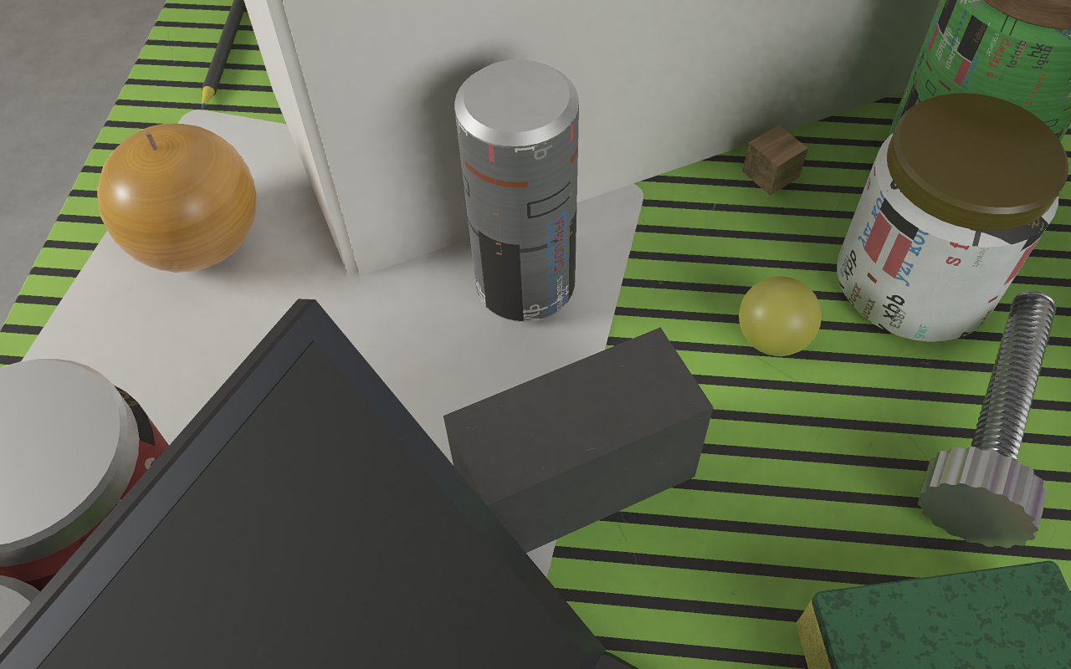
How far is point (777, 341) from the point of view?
1.513 feet

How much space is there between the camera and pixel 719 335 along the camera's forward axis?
19.44 inches

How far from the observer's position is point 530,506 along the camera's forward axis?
0.390 meters

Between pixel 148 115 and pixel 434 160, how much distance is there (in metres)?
0.232

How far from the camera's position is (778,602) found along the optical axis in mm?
415

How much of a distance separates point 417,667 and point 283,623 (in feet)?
0.192

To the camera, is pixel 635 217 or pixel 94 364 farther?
pixel 635 217

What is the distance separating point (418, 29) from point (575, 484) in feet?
0.673

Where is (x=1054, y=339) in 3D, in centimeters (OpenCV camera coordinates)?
(26.6, 0.2, 48.8)

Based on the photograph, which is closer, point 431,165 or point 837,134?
point 431,165

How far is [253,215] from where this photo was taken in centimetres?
51.1

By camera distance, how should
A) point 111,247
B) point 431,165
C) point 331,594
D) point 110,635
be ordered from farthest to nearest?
point 111,247
point 431,165
point 331,594
point 110,635

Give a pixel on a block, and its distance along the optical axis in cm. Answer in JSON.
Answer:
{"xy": [582, 439], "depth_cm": 38.7}

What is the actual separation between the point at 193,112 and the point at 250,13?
93 mm

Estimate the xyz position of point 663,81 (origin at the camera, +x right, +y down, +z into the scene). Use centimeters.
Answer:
(6.7, -13.2, 49.8)

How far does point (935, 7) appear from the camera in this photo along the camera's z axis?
0.542 m

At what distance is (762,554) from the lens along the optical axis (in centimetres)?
42.7

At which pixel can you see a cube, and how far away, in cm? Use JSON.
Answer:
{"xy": [774, 160], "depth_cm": 53.1}

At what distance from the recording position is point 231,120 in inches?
23.27
